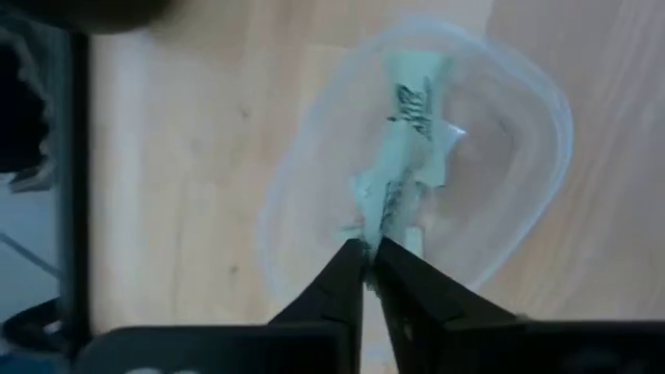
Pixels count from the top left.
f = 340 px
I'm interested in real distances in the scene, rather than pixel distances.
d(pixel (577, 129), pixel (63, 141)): 0.370 m
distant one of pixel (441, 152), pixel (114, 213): pixel (114, 213)
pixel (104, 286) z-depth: 0.319 m
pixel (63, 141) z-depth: 0.287 m
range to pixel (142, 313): 0.299 m
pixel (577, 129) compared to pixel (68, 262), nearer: pixel (577, 129)
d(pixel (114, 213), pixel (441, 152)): 0.284 m
